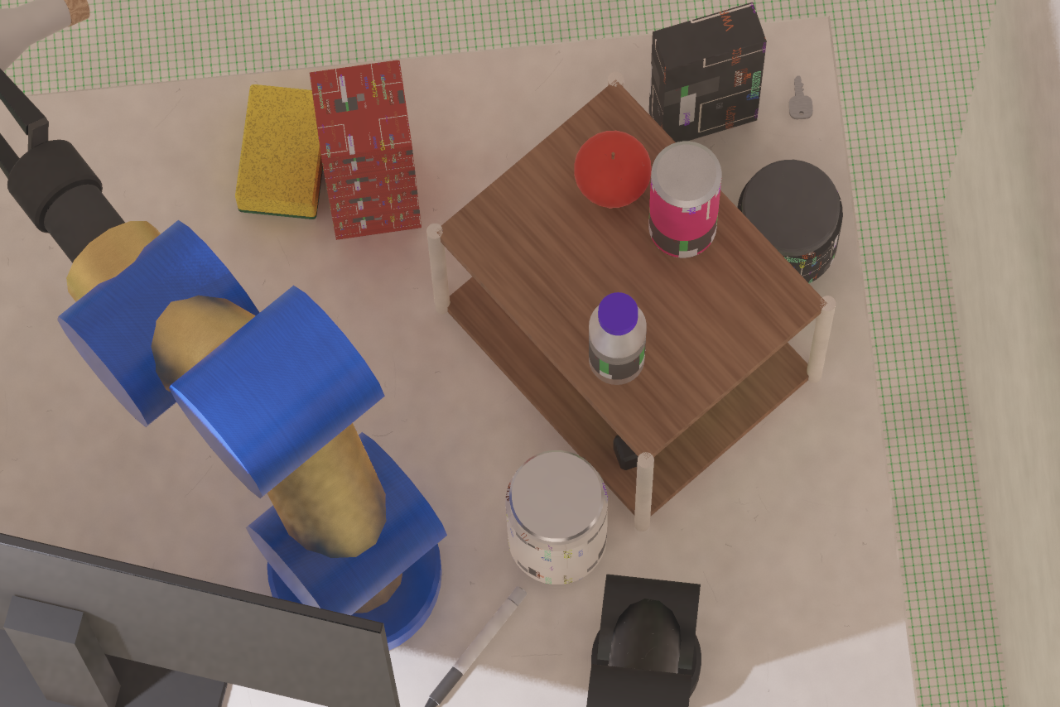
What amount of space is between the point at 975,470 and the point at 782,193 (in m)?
0.73

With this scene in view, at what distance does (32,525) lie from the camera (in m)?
3.49

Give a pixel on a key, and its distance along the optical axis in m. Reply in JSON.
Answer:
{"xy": [800, 102], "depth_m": 3.583}

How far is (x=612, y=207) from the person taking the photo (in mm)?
3321

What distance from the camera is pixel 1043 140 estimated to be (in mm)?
3452

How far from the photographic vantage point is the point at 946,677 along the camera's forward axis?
4.06m

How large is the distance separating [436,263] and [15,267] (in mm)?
384

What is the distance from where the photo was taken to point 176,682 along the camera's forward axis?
11.300 feet

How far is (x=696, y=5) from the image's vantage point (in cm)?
425.2

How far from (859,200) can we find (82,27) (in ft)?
2.59

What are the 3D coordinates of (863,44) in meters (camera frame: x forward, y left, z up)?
(4.238, -0.331, 0.307)

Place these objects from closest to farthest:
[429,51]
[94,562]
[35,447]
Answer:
[94,562] < [35,447] < [429,51]

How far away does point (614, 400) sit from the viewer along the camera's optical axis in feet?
10.84

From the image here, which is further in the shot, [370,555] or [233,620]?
[370,555]

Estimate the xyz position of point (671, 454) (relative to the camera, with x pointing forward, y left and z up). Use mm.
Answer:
(3489, -115, -82)

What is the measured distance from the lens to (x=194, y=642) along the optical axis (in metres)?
3.20

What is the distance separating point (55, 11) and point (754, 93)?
579mm

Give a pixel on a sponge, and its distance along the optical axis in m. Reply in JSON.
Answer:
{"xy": [280, 154], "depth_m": 3.540}

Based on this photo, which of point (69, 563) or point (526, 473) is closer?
point (69, 563)
